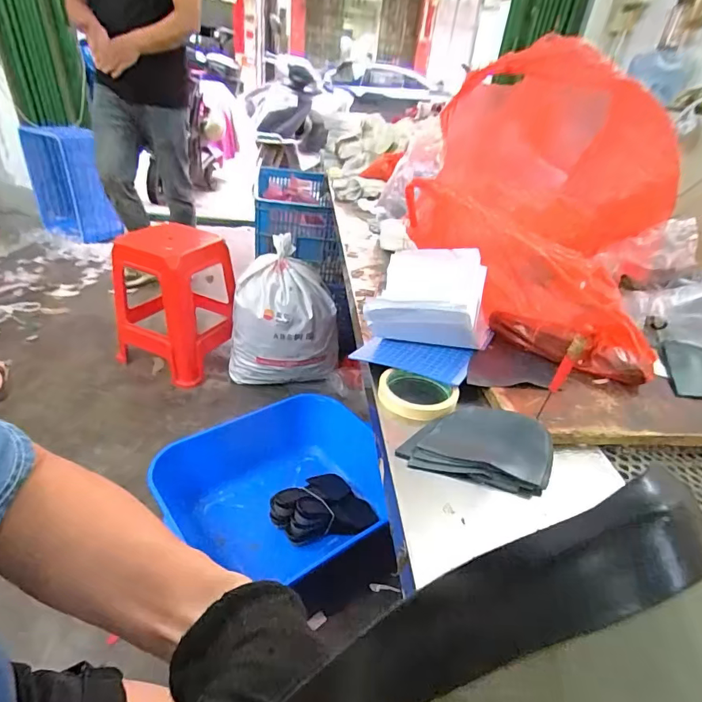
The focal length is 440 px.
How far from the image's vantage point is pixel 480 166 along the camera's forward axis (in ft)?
3.573

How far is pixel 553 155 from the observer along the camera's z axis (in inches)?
43.52

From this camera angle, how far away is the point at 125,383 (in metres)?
1.658

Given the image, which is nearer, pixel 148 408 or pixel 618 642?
pixel 618 642

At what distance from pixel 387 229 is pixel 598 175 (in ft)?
1.240

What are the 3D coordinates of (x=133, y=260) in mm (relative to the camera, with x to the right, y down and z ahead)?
(-759, -305, 1523)

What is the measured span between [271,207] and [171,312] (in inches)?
20.93

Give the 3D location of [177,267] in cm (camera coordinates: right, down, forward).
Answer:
(-58.8, -27.0, 147.6)

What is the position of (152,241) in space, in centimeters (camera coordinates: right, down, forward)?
(-67.6, -36.1, 149.4)

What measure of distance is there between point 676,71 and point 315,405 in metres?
2.113

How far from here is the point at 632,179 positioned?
27.23 inches

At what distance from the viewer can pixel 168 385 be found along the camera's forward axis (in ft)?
5.362

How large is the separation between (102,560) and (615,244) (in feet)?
2.526

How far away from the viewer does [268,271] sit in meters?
1.521

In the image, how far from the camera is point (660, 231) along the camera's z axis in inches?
27.51

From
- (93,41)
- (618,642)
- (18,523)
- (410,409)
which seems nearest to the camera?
(618,642)

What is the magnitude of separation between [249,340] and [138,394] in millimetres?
485

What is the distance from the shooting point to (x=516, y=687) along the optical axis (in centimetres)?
9.6

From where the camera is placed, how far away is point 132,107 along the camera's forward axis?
195.8cm

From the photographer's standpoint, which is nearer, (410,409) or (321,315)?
(410,409)

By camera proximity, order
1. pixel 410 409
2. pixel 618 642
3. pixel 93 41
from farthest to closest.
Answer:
1. pixel 93 41
2. pixel 410 409
3. pixel 618 642

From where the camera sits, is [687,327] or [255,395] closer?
[687,327]

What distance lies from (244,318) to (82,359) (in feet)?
2.572
